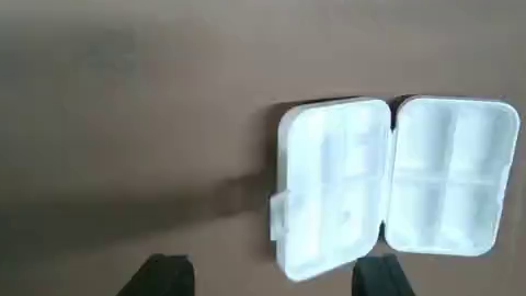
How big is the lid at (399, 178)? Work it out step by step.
Real span ≈ 15.4 cm
Opposite edges: (272, 196), (509, 164)
Apparent span = √((509 - 272)² + (196 - 164)²) = 239 px
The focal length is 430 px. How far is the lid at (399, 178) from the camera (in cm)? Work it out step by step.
Depth = focal length × real span / apparent span = 430 × 15.4 / 239 = 27.7 cm
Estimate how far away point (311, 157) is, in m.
0.251
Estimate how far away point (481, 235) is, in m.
0.290
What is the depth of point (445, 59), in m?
0.276
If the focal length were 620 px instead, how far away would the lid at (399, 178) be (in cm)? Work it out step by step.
Depth = focal length × real span / apparent span = 620 × 15.4 / 239 = 39.9 cm
